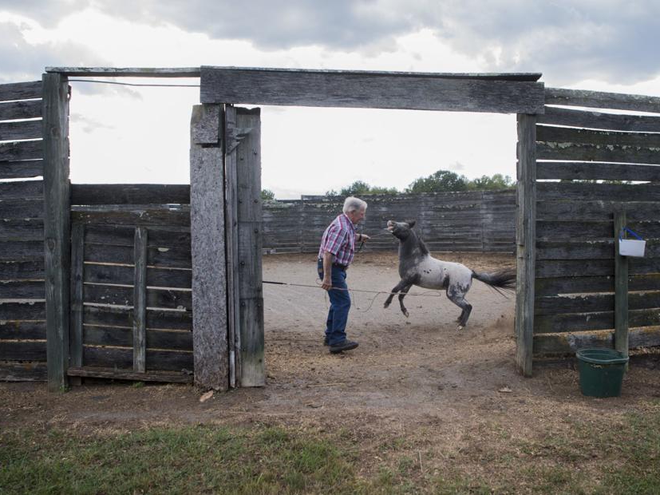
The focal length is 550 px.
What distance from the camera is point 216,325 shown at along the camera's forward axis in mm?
5128

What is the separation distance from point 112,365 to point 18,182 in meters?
1.95

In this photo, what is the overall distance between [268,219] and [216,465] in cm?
1819

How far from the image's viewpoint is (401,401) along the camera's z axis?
15.9 ft

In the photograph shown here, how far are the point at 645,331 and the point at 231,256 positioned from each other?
4.43 m

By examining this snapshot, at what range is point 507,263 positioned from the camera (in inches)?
662

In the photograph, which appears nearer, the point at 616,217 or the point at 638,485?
the point at 638,485

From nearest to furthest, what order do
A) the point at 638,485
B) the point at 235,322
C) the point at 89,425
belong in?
the point at 638,485 → the point at 89,425 → the point at 235,322

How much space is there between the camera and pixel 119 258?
208 inches

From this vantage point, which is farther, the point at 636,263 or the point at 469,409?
the point at 636,263

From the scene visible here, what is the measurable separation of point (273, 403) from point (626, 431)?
287 centimetres

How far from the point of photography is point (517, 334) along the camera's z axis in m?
5.62

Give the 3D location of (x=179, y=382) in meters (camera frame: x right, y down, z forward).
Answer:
(-1.41, 1.28, 5.26)

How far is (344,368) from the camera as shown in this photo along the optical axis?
608 cm

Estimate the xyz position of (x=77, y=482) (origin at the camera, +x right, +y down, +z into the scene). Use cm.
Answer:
(-154, 143, 342)

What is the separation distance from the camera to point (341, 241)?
21.6ft

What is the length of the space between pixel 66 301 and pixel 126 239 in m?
0.80

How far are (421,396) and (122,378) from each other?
282 cm

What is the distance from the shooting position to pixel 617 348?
221 inches

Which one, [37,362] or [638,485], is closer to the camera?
[638,485]

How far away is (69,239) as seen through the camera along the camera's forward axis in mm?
5289

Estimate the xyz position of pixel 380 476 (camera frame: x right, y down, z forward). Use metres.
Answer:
(0.32, 1.44, 3.43)

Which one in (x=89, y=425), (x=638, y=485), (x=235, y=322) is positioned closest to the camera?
(x=638, y=485)
